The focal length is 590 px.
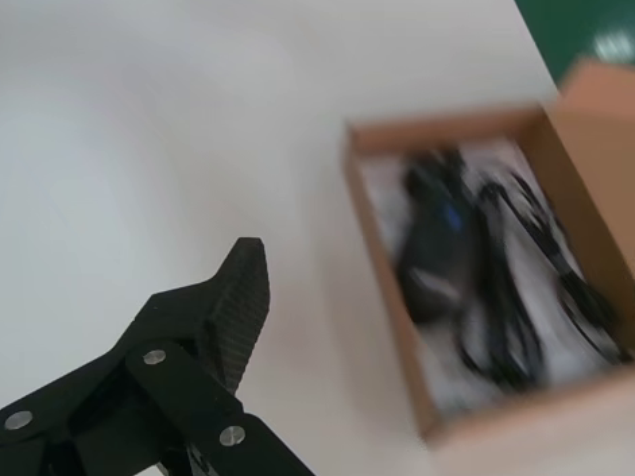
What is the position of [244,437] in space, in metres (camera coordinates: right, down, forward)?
(-0.009, 0.027, 0.084)

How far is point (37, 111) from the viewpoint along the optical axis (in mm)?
488

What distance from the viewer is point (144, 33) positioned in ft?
1.788

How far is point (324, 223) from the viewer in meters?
0.472

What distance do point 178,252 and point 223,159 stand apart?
0.089 meters

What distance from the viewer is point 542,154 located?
0.507 metres

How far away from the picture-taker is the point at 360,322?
0.435 metres

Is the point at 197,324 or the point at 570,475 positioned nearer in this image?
the point at 197,324

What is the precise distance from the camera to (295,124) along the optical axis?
51.8 cm

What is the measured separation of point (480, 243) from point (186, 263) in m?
0.226

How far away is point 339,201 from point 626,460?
0.296 meters

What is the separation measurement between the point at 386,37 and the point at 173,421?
22.09 inches

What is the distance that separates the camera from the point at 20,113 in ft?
1.591

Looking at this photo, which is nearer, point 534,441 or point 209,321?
point 209,321

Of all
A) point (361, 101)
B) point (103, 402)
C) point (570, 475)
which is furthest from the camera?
point (361, 101)

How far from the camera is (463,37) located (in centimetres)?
61.1

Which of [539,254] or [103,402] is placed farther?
[539,254]

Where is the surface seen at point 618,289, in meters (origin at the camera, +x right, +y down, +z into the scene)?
(0.241, 0.042, 0.440)

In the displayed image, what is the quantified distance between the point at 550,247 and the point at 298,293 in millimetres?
217

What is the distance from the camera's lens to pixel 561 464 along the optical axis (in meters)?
0.397

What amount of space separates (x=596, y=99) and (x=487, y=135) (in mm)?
109

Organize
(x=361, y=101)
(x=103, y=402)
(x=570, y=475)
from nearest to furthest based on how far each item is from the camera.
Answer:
(x=103, y=402), (x=570, y=475), (x=361, y=101)

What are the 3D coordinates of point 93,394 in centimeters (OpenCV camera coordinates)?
(-3.5, 2.5, 10.1)
